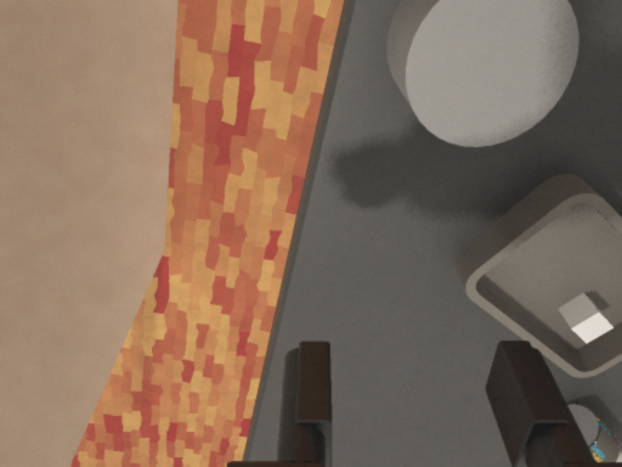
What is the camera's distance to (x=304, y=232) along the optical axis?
0.796 feet

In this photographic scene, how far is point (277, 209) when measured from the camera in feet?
4.165

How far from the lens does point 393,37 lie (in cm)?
18.2

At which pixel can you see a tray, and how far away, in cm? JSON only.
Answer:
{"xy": [552, 271], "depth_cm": 25.4}

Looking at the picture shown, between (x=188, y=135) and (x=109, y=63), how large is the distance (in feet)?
1.615

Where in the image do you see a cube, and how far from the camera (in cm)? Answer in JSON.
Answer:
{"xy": [584, 318], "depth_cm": 25.2}

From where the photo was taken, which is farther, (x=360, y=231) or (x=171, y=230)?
(x=171, y=230)

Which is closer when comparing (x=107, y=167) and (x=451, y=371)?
(x=451, y=371)

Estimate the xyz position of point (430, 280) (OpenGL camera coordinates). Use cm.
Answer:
(6.6, -2.6, -26.0)

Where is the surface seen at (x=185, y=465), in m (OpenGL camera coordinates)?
(-0.498, -0.917, -1.881)

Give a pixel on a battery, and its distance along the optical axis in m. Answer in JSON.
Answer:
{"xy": [597, 434], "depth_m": 0.291}

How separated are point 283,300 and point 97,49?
511 millimetres

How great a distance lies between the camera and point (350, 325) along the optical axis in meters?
0.277

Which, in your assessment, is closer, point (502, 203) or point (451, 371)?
point (502, 203)

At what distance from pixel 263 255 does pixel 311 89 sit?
489 millimetres

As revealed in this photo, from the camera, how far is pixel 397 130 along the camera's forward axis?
214 millimetres

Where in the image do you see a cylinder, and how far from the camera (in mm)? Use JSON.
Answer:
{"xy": [482, 65], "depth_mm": 158}

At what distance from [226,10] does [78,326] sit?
0.702 metres

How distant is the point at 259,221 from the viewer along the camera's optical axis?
1.289 metres

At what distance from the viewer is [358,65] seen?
7.82 inches

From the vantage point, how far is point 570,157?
22.2cm
